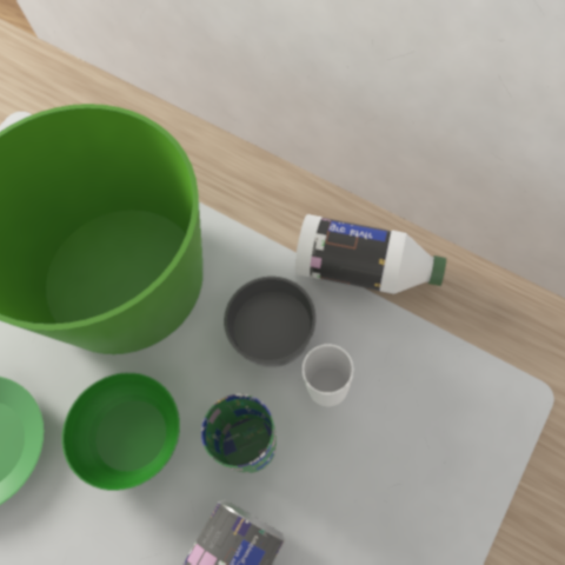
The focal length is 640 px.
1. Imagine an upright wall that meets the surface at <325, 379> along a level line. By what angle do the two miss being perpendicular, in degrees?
0°
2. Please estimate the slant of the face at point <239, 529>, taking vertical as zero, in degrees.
87°
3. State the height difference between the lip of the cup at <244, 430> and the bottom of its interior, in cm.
8 cm
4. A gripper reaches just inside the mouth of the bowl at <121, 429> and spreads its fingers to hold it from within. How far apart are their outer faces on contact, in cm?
10 cm
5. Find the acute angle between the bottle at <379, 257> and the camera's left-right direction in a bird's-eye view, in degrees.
14°
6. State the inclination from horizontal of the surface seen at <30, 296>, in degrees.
81°
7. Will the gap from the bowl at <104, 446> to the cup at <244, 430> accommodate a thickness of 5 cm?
nope
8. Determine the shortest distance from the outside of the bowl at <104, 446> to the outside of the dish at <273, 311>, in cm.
7 cm
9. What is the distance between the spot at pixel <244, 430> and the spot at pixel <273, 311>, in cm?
12 cm
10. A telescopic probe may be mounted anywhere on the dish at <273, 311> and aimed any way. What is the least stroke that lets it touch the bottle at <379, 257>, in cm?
1 cm
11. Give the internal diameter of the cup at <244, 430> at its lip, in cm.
6 cm
